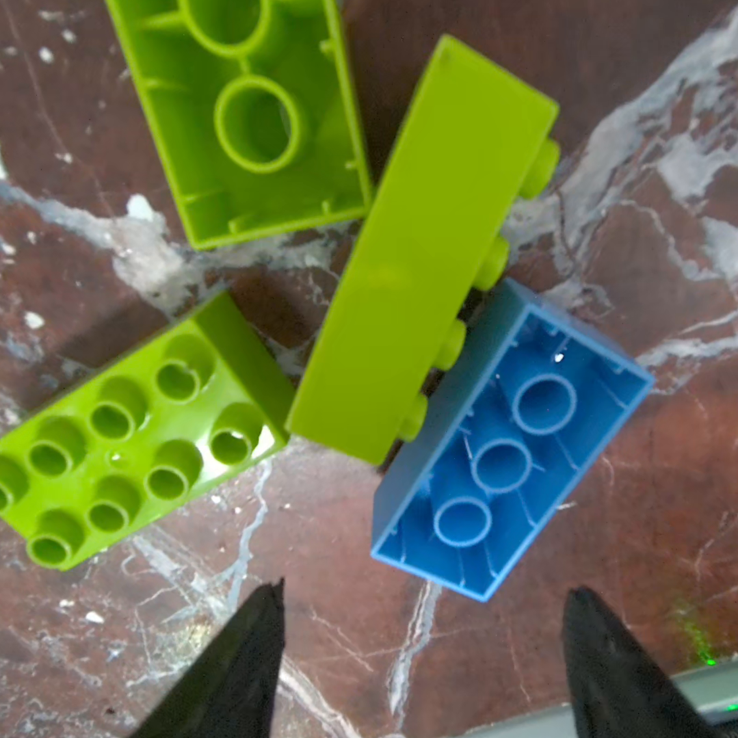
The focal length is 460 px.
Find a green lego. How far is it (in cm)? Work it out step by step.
Pixel: (425, 250)
Opposite edges: (349, 455), (508, 73)
Size in the image = √((508 - 349)² + (455 - 73)²) = 414 px
Real size ≈ 6.3 cm
Distance = focal length · real size / size in the image = 460 · 6.3 / 414 = 7.0 cm
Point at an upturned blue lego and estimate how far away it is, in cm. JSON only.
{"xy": [503, 449], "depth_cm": 10.4}
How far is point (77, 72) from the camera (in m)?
0.09
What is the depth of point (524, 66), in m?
0.09
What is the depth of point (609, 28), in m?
0.09
